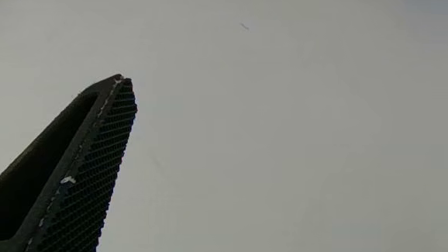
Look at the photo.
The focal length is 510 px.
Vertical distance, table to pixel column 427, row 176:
0.0 cm.
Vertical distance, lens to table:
21.6 cm.
